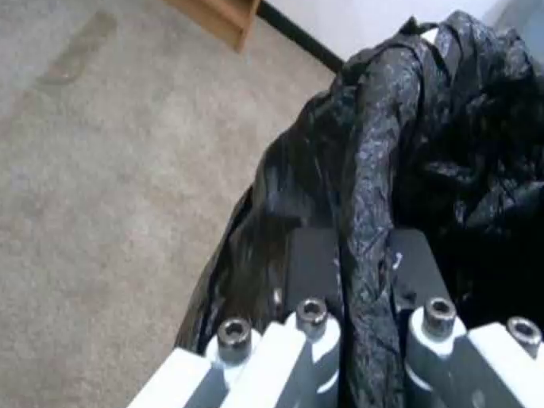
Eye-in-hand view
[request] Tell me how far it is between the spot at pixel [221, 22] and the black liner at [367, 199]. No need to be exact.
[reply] 108 cm.
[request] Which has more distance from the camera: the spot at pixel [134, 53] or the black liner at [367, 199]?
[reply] The spot at pixel [134, 53].
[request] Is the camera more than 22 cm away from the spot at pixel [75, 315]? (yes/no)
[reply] Yes.
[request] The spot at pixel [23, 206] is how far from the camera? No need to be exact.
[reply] 53 cm.
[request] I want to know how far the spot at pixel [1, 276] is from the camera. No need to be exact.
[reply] 47 cm.
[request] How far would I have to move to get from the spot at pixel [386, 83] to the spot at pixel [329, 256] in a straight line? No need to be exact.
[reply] 5 cm.
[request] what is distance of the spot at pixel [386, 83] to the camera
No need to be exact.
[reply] 12 cm.
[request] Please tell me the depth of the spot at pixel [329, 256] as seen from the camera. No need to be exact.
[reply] 10 cm.
